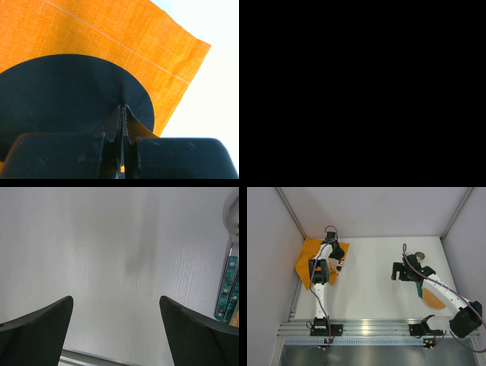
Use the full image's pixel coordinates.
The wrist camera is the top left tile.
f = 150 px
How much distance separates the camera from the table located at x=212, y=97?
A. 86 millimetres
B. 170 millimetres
B
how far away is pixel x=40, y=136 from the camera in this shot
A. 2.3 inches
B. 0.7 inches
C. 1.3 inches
C
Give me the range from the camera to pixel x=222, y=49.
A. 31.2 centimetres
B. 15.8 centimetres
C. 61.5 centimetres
B
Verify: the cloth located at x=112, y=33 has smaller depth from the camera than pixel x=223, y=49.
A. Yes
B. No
A
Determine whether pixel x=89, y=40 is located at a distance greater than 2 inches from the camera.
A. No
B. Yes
B
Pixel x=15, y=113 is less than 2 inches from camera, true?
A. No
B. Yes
A
